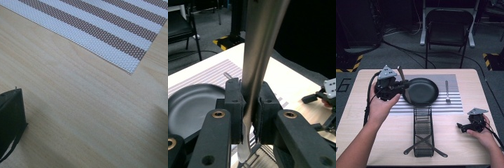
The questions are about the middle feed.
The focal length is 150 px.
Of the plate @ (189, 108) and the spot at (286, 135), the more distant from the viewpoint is the plate @ (189, 108).
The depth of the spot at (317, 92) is 17.9 inches.
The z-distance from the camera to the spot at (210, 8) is 94.3 inches.
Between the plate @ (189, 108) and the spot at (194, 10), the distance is 91.5 inches.
